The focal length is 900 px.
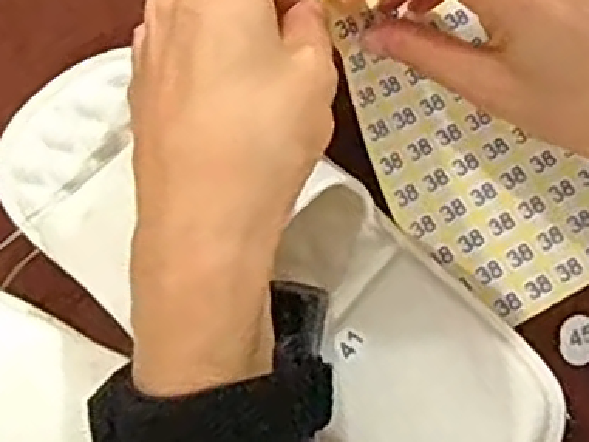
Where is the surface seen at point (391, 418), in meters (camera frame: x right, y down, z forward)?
(0.036, 0.071, 0.331)

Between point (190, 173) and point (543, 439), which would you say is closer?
point (190, 173)

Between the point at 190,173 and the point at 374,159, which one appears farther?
the point at 374,159

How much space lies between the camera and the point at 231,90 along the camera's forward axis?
262 millimetres

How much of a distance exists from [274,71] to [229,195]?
0.041 meters

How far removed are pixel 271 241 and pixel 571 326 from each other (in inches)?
5.69

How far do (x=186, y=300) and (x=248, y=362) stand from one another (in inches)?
0.96

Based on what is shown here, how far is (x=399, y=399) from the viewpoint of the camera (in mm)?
332

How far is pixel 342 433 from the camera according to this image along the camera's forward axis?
0.332 metres

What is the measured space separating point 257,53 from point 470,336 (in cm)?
13.7

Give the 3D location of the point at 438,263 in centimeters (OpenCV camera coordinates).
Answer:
(5.6, 1.6, 34.4)

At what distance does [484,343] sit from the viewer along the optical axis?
1.090ft

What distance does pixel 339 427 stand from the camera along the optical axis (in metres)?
0.332

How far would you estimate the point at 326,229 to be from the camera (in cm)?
35.0

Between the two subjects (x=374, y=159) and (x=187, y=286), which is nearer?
(x=187, y=286)

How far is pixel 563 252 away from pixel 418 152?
7.0 cm

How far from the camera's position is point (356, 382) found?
1.097 ft

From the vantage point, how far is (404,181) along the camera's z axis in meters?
0.355

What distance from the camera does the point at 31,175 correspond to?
0.358m

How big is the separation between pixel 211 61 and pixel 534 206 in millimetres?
152

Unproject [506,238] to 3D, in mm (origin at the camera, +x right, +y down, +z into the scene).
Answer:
(84, 7, 350)
